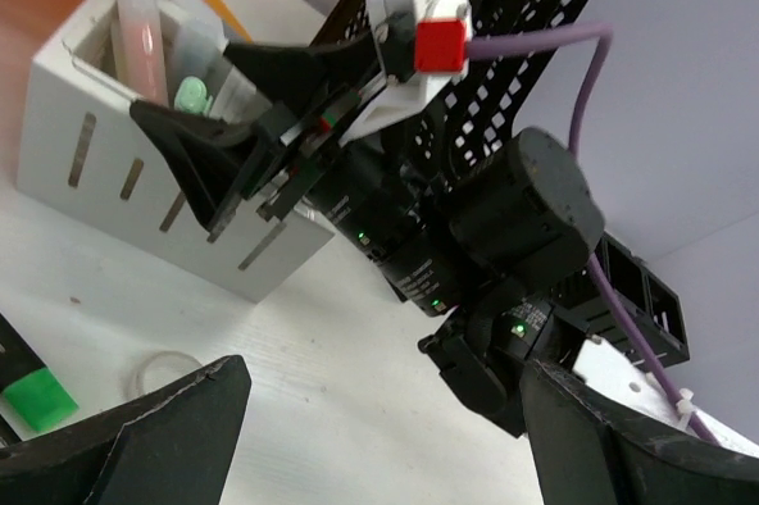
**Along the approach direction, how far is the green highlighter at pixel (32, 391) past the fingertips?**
approximately 6.9 centimeters

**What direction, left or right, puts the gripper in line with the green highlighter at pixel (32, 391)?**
left

